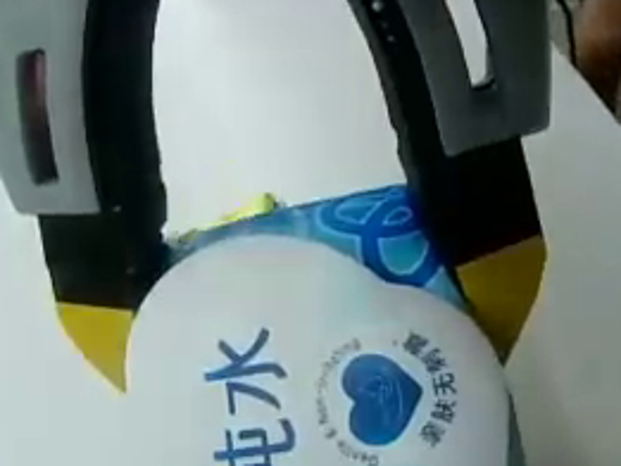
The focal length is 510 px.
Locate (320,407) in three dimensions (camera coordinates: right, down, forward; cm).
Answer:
(0.2, 3.1, 8.7)

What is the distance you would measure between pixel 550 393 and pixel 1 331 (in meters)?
0.409

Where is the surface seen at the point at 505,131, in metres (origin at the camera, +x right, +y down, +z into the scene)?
(0.034, -0.018, 0.083)

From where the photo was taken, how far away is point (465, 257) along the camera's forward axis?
3.74 inches

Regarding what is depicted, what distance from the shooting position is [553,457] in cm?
20.5

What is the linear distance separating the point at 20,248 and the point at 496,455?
43.6 centimetres

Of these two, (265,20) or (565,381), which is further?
(265,20)

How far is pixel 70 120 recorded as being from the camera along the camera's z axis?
3.21 inches

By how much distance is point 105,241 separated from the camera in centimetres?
9.5

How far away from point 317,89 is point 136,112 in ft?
0.934

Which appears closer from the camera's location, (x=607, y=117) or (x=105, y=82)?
(x=105, y=82)

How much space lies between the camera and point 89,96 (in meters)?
0.080

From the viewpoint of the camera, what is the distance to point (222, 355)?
0.094m

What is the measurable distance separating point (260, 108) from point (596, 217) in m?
0.243

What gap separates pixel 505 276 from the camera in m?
0.097

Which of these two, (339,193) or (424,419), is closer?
(424,419)

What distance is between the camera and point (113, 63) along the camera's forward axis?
0.081 metres

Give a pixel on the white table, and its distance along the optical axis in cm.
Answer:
[3,412], 32.6 cm
